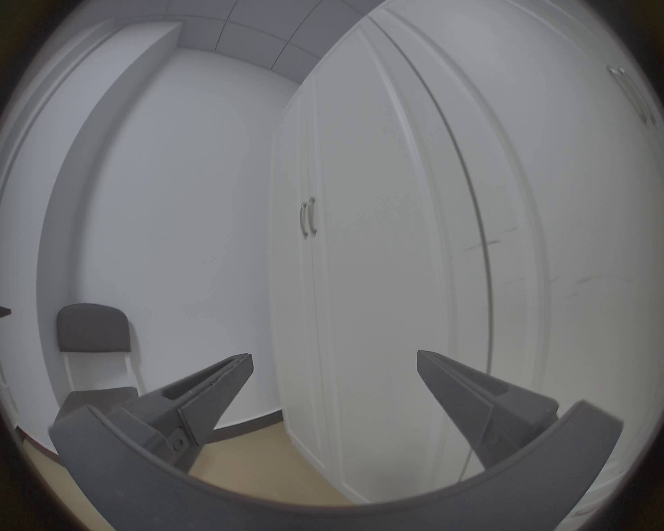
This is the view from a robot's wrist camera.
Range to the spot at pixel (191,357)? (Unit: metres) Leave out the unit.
0.684
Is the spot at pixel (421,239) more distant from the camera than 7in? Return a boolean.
True
